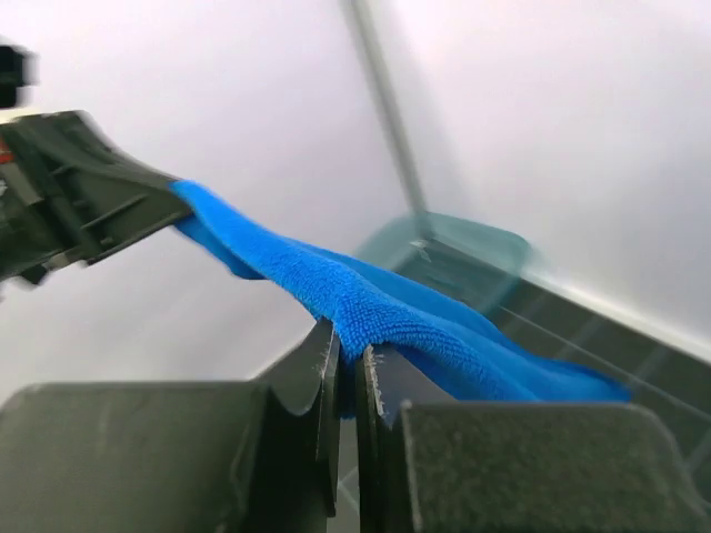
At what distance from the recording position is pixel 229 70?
743mm

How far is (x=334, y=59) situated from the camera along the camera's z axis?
83.4cm

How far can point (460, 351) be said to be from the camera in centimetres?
12.5

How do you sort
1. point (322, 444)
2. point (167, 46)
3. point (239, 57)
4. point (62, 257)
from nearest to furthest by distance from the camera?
point (322, 444)
point (62, 257)
point (167, 46)
point (239, 57)

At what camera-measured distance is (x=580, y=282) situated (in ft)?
2.580

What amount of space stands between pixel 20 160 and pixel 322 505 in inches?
11.90

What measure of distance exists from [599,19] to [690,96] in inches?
5.26

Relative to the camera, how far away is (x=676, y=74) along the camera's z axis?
47.1cm

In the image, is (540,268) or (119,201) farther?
(540,268)

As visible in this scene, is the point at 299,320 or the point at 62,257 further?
the point at 299,320

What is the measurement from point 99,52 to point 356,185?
1.712 feet

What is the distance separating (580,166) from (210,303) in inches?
27.95

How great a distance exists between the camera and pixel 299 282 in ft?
0.482

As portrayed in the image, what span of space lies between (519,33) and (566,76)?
0.287ft

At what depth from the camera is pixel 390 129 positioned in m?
0.948

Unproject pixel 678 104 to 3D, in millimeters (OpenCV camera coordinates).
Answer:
(364, -183, 487)

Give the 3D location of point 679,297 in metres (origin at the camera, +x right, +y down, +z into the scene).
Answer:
(0.476, 0.046, 0.636)

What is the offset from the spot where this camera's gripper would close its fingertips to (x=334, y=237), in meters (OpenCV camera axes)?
(-0.047, -0.084, 0.838)

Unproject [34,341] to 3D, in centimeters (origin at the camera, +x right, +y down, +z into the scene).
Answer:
(-54.9, 12.9, 73.4)

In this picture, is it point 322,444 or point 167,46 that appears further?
point 167,46

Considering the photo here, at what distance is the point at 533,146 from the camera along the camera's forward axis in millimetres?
688

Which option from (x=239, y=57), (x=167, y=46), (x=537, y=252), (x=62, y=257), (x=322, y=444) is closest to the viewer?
(x=322, y=444)

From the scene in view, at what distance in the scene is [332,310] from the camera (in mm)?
125

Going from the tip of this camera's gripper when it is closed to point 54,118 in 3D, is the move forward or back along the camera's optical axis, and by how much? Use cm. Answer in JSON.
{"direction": "forward", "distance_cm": 14.6}

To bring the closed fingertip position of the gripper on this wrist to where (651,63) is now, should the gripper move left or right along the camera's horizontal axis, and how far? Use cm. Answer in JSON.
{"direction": "right", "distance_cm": 33.4}

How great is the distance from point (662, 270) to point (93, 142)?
0.719 metres

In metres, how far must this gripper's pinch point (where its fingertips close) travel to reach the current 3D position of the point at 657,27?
0.525
